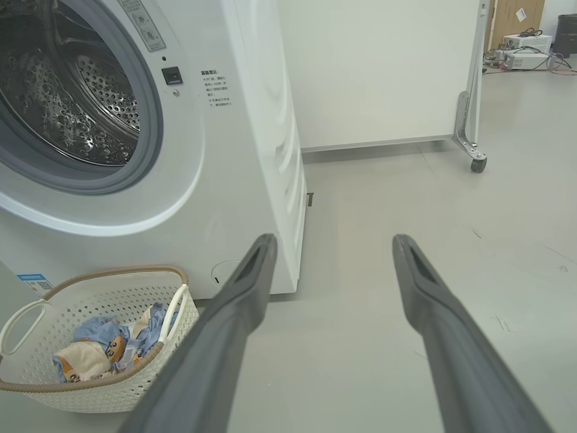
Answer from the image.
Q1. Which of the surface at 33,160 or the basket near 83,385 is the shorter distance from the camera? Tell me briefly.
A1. The basket near 83,385, I think.

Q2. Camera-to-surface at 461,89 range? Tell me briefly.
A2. 967 millimeters.

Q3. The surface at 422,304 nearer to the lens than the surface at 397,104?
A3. yes

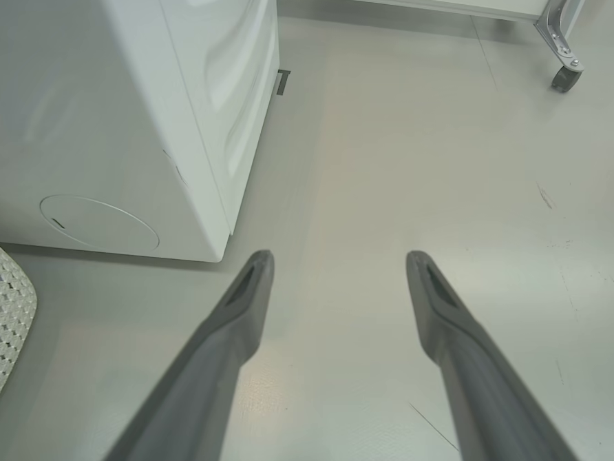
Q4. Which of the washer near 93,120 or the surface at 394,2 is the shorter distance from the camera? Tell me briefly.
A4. The washer near 93,120, I think.

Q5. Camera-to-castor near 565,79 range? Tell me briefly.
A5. 660 millimeters.

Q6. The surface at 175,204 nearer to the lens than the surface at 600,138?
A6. yes

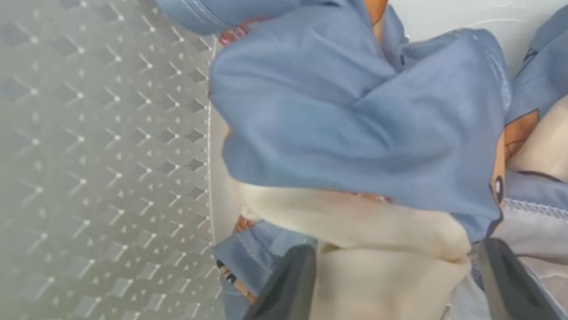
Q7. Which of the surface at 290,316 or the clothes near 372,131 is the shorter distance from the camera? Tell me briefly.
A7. The surface at 290,316, I think.

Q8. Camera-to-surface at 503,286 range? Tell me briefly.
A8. 78 millimeters.

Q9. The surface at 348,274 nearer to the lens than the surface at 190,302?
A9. yes

